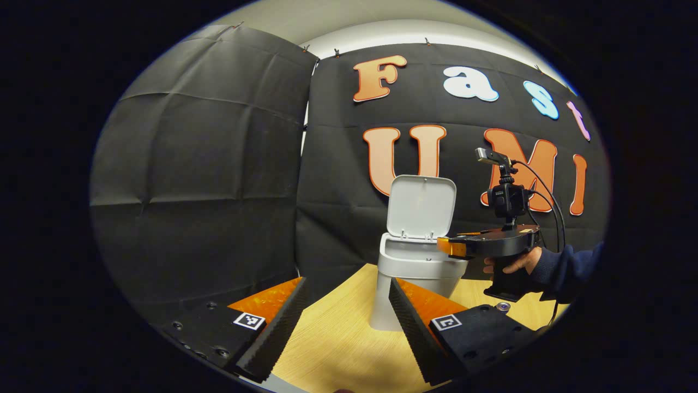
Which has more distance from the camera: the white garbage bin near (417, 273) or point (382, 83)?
point (382, 83)

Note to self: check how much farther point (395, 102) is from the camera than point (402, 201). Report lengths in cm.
12.6 centimeters

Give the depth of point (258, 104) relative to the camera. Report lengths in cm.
54.0 centimeters

